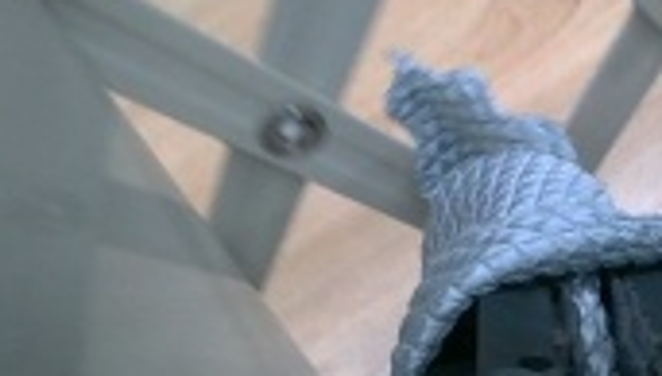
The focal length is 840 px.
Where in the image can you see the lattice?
(292, 129)

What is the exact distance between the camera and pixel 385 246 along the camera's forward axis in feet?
0.950

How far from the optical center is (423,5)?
14.19 inches

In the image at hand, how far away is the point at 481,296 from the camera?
0.089 metres

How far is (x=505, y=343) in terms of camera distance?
0.079m

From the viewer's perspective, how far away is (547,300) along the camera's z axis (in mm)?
87

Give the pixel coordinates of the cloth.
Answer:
(524,184)
